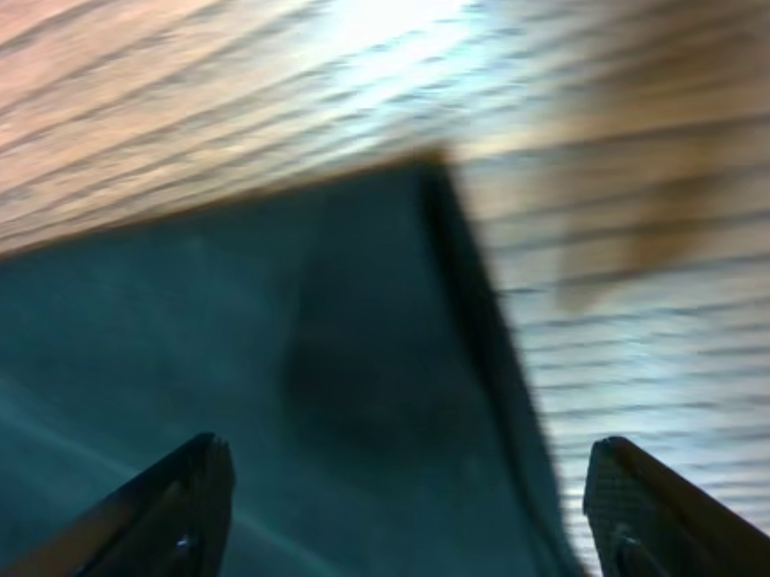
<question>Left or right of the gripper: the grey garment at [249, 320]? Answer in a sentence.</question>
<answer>To grasp the grey garment at [249, 320], the jaws have to slide left.</answer>
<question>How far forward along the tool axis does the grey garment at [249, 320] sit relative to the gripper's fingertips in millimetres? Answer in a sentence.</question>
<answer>The approach-axis offset between the TCP and the grey garment at [249, 320] is 46 mm.</answer>
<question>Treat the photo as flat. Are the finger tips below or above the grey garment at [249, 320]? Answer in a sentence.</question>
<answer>The finger tips appear below the grey garment at [249, 320] in the photo.</answer>
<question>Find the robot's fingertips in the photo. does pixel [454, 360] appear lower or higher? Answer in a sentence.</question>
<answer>In the photo, pixel [454, 360] appears higher than the robot's fingertips.</answer>
